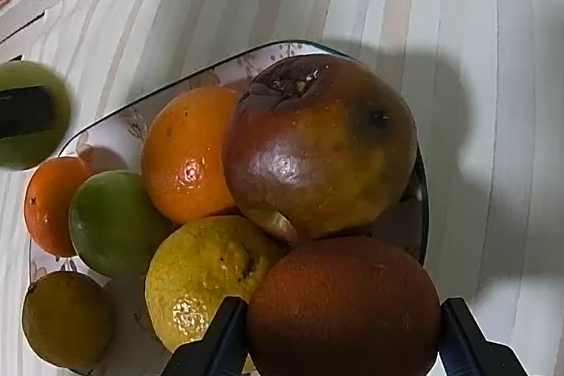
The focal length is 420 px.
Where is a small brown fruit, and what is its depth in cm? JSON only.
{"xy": [343, 320], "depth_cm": 9.2}
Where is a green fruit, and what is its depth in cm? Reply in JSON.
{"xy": [114, 223], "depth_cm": 16.9}
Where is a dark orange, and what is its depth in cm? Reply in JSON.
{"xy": [54, 183], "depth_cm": 20.1}
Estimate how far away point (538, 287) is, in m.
0.15
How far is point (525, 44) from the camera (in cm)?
16.9
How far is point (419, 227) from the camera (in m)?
0.14
